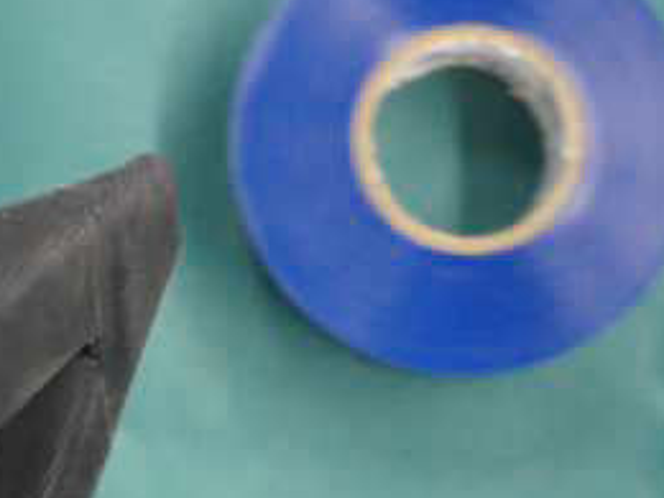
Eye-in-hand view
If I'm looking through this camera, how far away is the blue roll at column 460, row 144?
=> approx. 10.7 inches
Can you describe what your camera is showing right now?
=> I see a roll of blue tape with a tan inner ring lying on a teal surface, partly cut off by the edge of the view. A dark grey, angular piece that looks like part of my gripper comes in from the left. The picture is rather blurry.
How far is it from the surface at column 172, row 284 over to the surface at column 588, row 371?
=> approx. 2.7 inches
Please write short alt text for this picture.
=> A blurry close-up of a roll of tape beside a dark gripper finger.
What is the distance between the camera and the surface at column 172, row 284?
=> approx. 10.5 inches
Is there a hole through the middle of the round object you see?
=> Yes, it has an open round hole in its centre.
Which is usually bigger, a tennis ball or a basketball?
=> A basketball is much bigger than a tennis ball.
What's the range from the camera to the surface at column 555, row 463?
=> approx. 10.5 inches
